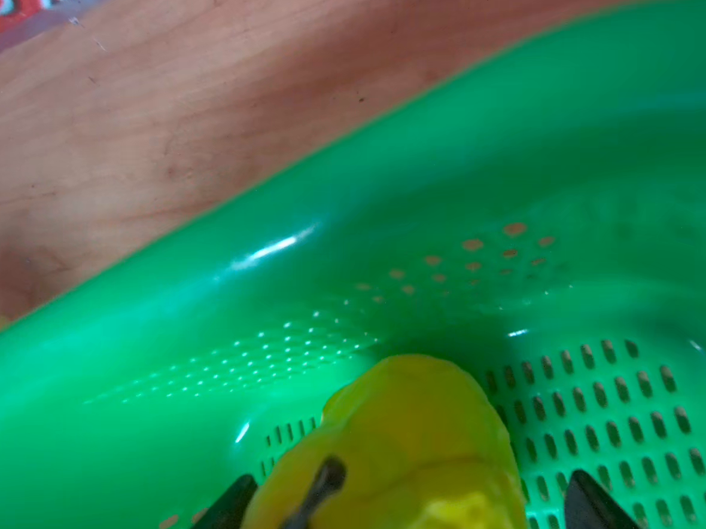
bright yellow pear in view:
Yes.
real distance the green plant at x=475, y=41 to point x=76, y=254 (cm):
Not in the image.
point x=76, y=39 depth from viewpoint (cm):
27
